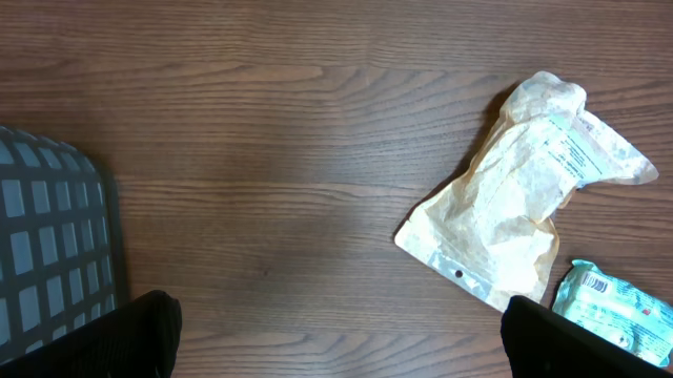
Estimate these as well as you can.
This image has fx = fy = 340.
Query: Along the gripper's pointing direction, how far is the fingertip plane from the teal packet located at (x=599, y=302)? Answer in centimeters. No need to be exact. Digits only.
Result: 19
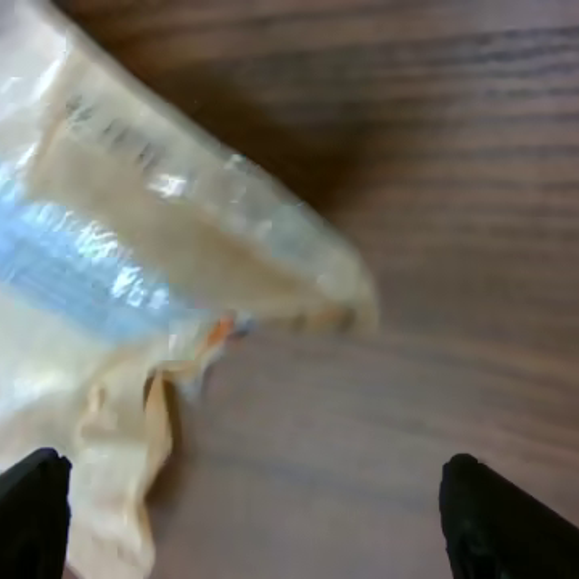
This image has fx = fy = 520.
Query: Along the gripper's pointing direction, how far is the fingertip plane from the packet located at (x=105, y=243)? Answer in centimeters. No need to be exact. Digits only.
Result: 6
